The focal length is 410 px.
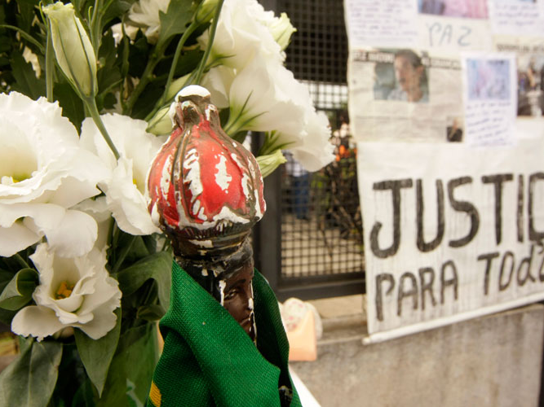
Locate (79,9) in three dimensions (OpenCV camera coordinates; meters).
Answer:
(-0.13, -0.13, 0.27)

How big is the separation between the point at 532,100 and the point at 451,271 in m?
0.51

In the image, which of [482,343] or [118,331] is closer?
[118,331]

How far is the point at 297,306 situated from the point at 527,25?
36.6 inches

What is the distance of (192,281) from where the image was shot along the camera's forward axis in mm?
210

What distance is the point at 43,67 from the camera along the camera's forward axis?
0.34 m

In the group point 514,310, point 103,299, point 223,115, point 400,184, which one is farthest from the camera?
point 514,310

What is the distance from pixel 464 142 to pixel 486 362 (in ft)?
2.03

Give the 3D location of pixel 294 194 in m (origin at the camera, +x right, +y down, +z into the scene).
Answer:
(0.05, -0.02, 0.96)

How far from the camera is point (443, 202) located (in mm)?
987

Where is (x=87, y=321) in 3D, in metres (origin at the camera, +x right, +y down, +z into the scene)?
(-0.13, 0.08, 0.28)

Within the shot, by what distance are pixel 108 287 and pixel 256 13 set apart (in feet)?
0.73

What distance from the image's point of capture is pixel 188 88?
21cm

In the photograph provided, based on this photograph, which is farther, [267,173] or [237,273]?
[267,173]

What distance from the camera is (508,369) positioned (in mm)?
1151

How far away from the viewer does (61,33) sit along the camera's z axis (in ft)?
0.76

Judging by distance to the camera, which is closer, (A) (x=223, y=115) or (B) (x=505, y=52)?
(A) (x=223, y=115)

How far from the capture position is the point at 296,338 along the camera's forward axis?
2.65ft

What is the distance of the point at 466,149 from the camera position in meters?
1.00

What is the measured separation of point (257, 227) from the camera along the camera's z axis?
0.90m

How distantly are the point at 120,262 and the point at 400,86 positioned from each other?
2.60 feet

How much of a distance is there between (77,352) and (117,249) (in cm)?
8

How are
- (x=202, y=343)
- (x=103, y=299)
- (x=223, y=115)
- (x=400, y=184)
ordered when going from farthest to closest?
(x=400, y=184) → (x=223, y=115) → (x=103, y=299) → (x=202, y=343)
